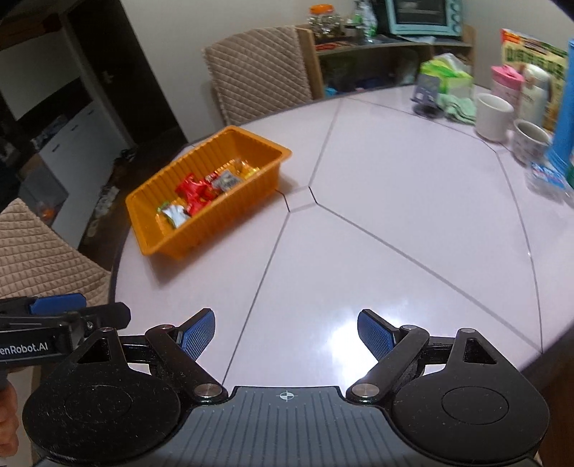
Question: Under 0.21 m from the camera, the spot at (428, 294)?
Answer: No.

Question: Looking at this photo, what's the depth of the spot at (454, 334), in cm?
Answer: Looks like 25 cm.

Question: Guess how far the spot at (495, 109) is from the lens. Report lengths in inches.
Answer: 14 in from the camera.

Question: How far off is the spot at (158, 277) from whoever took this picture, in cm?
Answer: Looks like 41 cm.

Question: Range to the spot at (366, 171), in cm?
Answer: 44 cm.

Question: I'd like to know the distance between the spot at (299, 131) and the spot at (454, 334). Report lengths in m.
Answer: Around 0.51 m.

